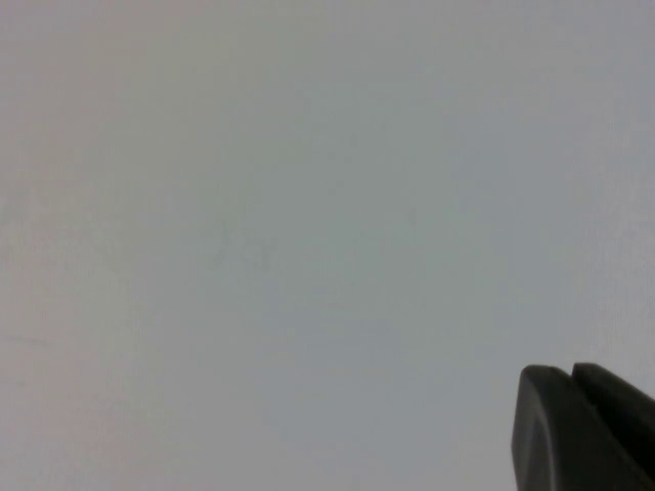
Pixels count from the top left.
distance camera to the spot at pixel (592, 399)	9.7 cm.
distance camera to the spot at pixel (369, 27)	38.5 cm.
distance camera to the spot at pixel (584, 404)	9.3 cm.
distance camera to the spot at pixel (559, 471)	7.7 cm.
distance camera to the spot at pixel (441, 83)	38.5 cm.
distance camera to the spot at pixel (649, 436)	8.5 cm.
